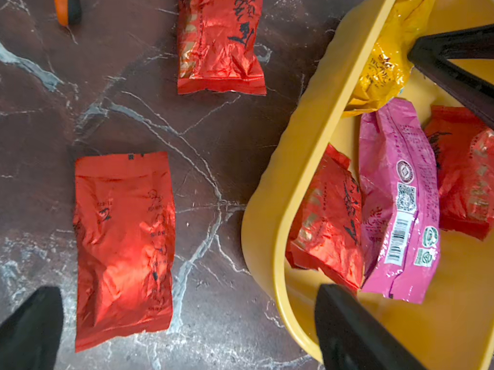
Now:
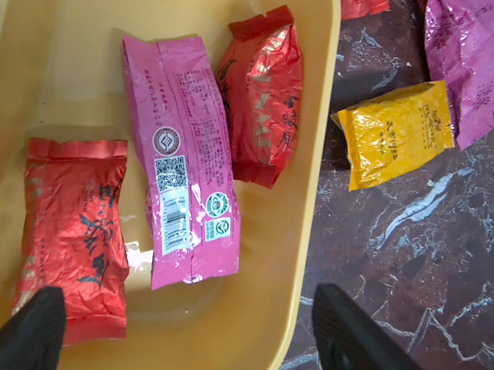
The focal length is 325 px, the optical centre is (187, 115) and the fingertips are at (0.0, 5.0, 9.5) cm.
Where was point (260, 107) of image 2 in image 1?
[480, 174]
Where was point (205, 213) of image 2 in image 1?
[420, 241]
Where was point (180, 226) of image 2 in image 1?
[399, 244]
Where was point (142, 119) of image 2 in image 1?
[388, 148]
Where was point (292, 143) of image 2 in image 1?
out of view
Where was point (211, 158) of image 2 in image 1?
[431, 197]
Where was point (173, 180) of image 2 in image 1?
[405, 204]
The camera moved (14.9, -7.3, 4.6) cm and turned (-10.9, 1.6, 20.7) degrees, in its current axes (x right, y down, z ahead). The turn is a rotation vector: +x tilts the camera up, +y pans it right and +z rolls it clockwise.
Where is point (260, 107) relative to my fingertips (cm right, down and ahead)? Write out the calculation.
In image 1: (480, 174)
Lens distortion: small
Corrected for the turn = (480, 174) rotated by (10.9, -1.6, -20.7) degrees = (459, 8)
Disparity in x = 459 - 260 = 199 px
Pixels from centre = 459 - 187 = 272 px
Depth = (focal length * move right - pixels from centre * move ahead) / disparity = (325 * 14.9 - 272 * 4.6) / 199 = (4842.5 - 1251.2) / 199 = 3591.3 / 199 = 18.0 cm
Right of the camera = (x - centre x) * depth / focal length = (260 - 187) * 18.0 / 325 = 4.0 cm
Down from the camera = (y - centre y) * depth / focal length = (107 - 115) * 18.0 / 325 = -0.4 cm
Offset = (right, down, depth) - fingertips = (4.0, -0.4, 18.0) - (0.0, 5.0, 9.5) = (4.0, -5.4, 8.5) cm
Between the fingers? no
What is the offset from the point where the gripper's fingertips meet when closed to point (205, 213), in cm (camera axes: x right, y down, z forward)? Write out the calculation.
In image 1: (420, 241)
Lens distortion: small
Corrected for the turn = (420, 241) rotated by (10.9, -1.6, -20.7) degrees = (417, 91)
Disparity in x = 417 - 205 = 212 px
Pixels from centre = 417 - 187 = 230 px
Depth = (focal length * move right - pixels from centre * move ahead) / disparity = (325 * 14.9 - 230 * 4.6) / 212 = (4842.5 - 1058) / 212 = 3784.5 / 212 = 17.9 cm
Right of the camera: about 1.0 cm
Down from the camera: about 5.1 cm
Offset = (right, down, depth) - fingertips = (1.0, 5.1, 17.9) - (0.0, 5.0, 9.5) = (1.0, 0.1, 8.4) cm
Between the fingers? no
